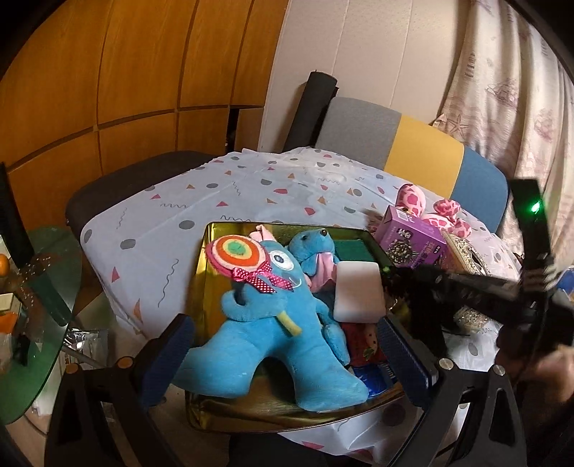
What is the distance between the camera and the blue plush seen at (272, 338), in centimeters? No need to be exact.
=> 17cm
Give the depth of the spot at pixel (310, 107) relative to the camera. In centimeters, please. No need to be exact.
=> 105cm
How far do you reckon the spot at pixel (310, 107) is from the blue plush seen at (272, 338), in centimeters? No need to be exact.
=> 125cm
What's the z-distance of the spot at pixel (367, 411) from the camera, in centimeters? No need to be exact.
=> 14cm
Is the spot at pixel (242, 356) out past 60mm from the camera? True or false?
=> true
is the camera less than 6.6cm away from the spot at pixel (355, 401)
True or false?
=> false
